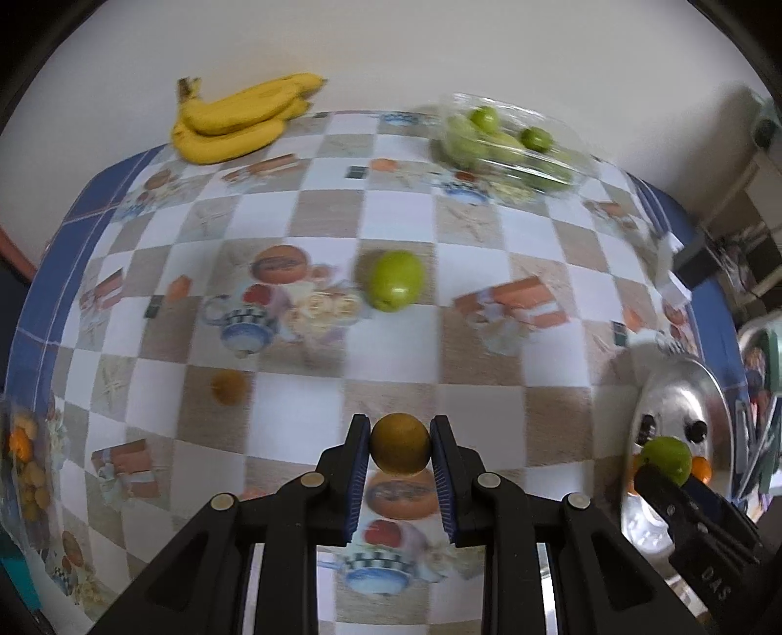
### Tell me the width of the single green fruit seen at x=395, y=280 in the real world. Answer in a sentence.
Measured across, the single green fruit seen at x=395, y=280 comes to 4.2 cm.

### I'd like to know the distance between the single green fruit seen at x=395, y=280 and the small round brownish-yellow fruit seen at x=400, y=443. Answer in a sentence.
The real-world distance between the single green fruit seen at x=395, y=280 and the small round brownish-yellow fruit seen at x=400, y=443 is approximately 12.4 cm.

### Estimate the camera's range to the small round brownish-yellow fruit seen at x=400, y=443. Answer in a sentence.
The small round brownish-yellow fruit seen at x=400, y=443 sits 10.3 cm from the camera.

### What's the spatial distance between the small brown fruit seen at x=228, y=386 and the checked tablecloth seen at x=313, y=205? Answer in a sentence.
The direct distance between the small brown fruit seen at x=228, y=386 and the checked tablecloth works out to 18.1 cm.

### Compare the single green fruit seen at x=395, y=280 with the checked tablecloth: which one is closer to the camera? Answer in a sentence.
Of the single green fruit seen at x=395, y=280 and the checked tablecloth, the one in front from the camera's view is the single green fruit.

### depth from camera for the small brown fruit seen at x=228, y=386
Answer in a sentence.
The camera sees the small brown fruit seen at x=228, y=386 at a depth of 19.8 cm.

